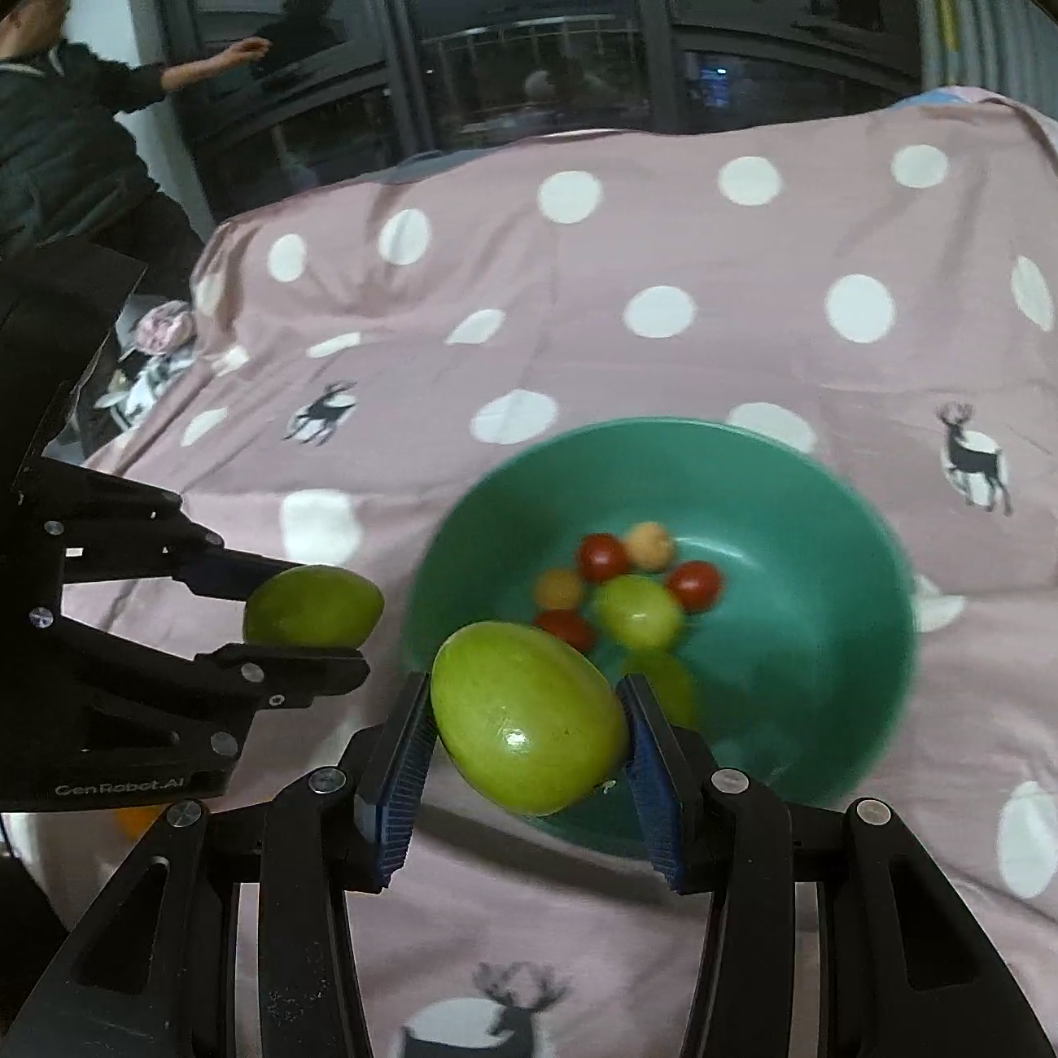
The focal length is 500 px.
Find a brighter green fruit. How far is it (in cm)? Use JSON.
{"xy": [531, 725], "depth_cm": 8.9}
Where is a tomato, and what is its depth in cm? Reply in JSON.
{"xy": [694, 582], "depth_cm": 24.5}
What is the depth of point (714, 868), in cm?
6.1
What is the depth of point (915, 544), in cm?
26.4
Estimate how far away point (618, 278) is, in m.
0.465
